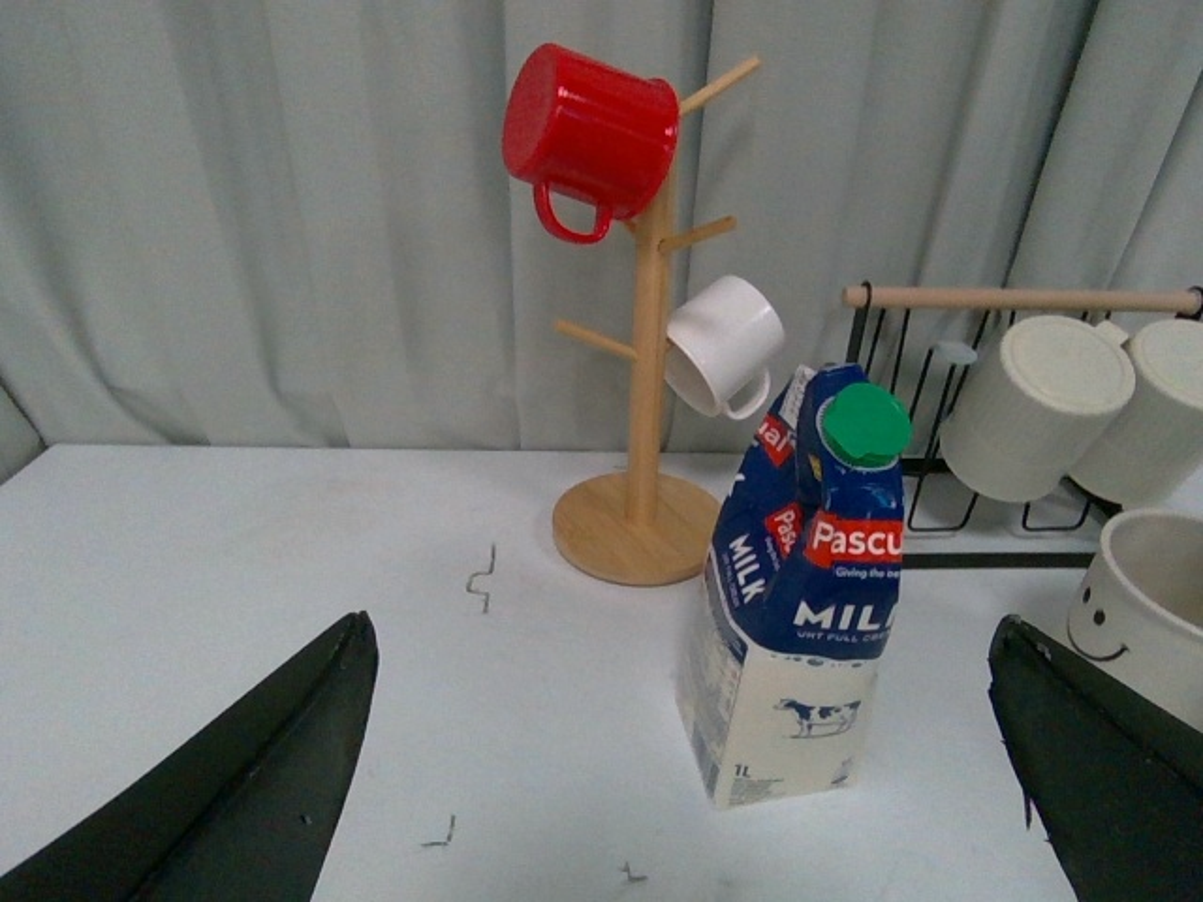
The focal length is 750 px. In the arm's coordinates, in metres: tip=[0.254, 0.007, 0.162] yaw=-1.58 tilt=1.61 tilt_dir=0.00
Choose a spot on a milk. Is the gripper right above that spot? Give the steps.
Milk: at (799, 602)
Where the gripper would land: below the image
Error right in the image: about 0.071 m
Error up in the image: about 0.148 m
Image right, in the arm's axes = (cos(yaw), sin(yaw)) = (cos(-1.58), sin(-1.58)) = (-0.009, -1.000)
Image up, in the arm's axes = (-sin(yaw), cos(yaw)) = (1.000, -0.009)
Move = error right * image right + error up * image up = 0.071 * (-0.009, -1.000) + 0.148 * (1.000, -0.009) = (0.147, -0.072) m
Goal = tip + move = (0.254, 0.007) + (0.147, -0.072) = (0.401, -0.065) m
Distance to move = sqrt(0.147^2 + (-0.072)^2) = 0.164 m
Lined up (within 0.02 m)? 0.164 >= 0.02, so no
